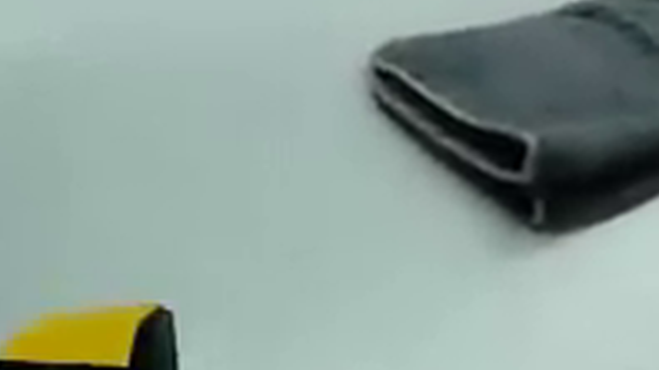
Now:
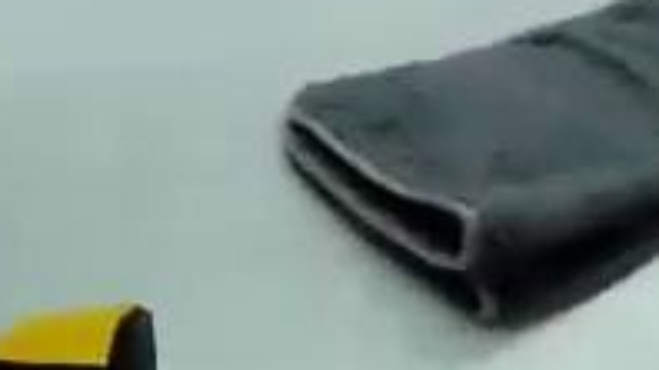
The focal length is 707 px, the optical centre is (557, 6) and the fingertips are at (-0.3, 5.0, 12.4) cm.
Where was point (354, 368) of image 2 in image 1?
[427, 263]
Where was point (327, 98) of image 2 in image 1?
[404, 51]
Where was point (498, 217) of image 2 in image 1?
[552, 145]
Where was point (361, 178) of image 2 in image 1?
[439, 112]
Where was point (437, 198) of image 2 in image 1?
[504, 127]
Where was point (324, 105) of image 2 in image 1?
[403, 56]
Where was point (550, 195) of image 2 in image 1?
[592, 131]
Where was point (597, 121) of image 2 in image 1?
[628, 80]
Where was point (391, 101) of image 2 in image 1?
[457, 56]
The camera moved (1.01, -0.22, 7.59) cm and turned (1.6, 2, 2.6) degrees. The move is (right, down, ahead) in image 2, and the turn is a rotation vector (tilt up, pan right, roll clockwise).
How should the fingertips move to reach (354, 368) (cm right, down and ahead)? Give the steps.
Same point in image 1: (427, 263)
Lens distortion: too large to triangulate
Depth by eye ≈ 20.2 cm
Right of the camera ≈ -6.6 cm
Down from the camera ≈ 11.8 cm
From the fingertips = (right, down, depth) − fingertips = (-6.6, 11.8, 20.2) − (-0.3, 5.0, 12.4) = (-6.3, 6.8, 7.8) cm
Is that point where the fingertips would close? no
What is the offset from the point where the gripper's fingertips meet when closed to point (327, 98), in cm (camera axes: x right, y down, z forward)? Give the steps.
Same point in image 1: (404, 51)
Lens distortion: too large to triangulate
Depth by eye ≈ 32.3 cm
Right of the camera ≈ -11.0 cm
Down from the camera ≈ 4.4 cm
From the fingertips = (right, down, depth) − fingertips = (-11.0, 4.4, 32.3) − (-0.3, 5.0, 12.4) = (-10.7, -0.6, 19.9) cm
Is that point where the fingertips would close? no
